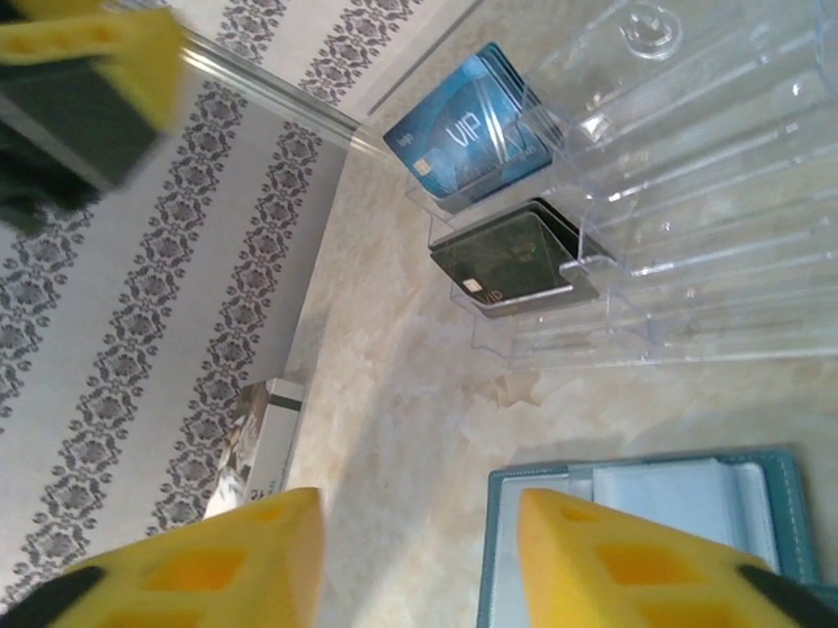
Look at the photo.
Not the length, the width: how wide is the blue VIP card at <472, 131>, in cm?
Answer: 5.8cm
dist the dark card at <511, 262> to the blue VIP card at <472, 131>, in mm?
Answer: 66mm
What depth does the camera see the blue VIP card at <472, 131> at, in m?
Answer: 0.246m
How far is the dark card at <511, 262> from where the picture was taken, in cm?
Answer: 26.1cm
